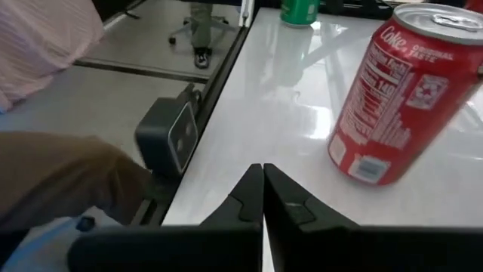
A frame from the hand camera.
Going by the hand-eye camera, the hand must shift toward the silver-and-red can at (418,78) up.
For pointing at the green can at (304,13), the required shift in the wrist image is up.
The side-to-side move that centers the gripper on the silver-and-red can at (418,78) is nine centimetres to the right.
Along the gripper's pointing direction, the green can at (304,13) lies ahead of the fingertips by thirty-six centimetres.
